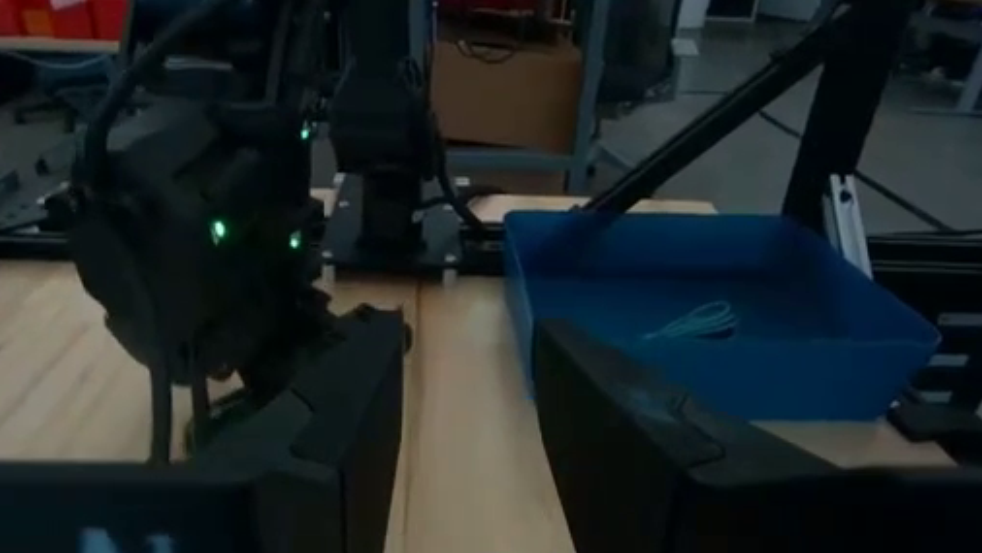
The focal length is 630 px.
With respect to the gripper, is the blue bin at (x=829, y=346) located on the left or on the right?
My answer: right.
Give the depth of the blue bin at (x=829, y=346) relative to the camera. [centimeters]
Roughly 37.9 centimeters from the viewpoint.
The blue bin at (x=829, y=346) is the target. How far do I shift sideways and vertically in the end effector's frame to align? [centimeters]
It's 23.7 centimeters to the right and 13.5 centimeters down.
